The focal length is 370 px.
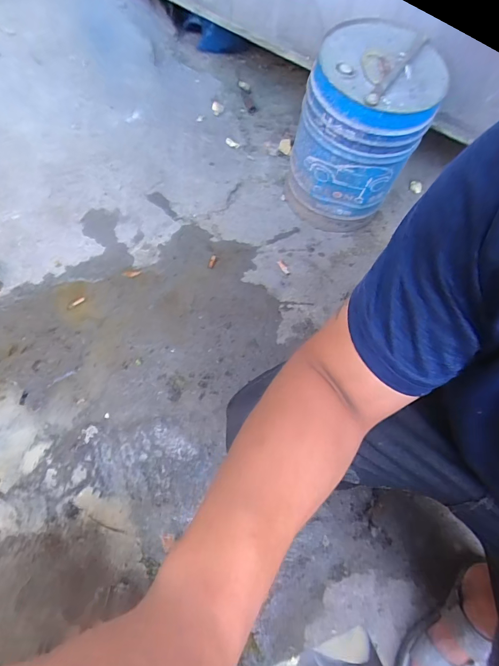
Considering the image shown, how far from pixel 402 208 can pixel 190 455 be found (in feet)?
2.781

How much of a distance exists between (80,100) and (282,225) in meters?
0.630

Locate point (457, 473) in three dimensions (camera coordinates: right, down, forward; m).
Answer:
(0.228, 0.154, 0.402)

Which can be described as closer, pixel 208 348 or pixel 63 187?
pixel 208 348

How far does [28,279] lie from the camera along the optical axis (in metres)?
0.858

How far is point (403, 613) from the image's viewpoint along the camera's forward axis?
64.9 centimetres

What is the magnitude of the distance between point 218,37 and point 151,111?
1.173 ft

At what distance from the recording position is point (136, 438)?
2.416ft

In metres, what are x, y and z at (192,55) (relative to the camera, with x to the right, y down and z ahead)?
(-0.186, -0.900, 1.190)

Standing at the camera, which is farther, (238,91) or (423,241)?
(238,91)

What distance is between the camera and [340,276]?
933 mm

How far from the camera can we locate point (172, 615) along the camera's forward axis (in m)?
0.174

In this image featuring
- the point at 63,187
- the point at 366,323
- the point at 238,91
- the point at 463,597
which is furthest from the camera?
the point at 238,91

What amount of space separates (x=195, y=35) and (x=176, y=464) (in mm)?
1306

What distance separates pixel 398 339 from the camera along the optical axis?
0.835ft

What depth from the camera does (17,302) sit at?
2.750 ft

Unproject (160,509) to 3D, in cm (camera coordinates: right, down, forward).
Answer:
(-16.9, 33.6, 69.9)

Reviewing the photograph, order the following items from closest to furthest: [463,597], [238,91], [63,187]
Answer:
[463,597], [63,187], [238,91]

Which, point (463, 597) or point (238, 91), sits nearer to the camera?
point (463, 597)

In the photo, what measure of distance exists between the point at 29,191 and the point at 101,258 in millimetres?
246

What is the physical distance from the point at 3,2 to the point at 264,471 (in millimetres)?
1420

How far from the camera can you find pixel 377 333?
26.4cm

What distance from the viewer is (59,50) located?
3.297ft
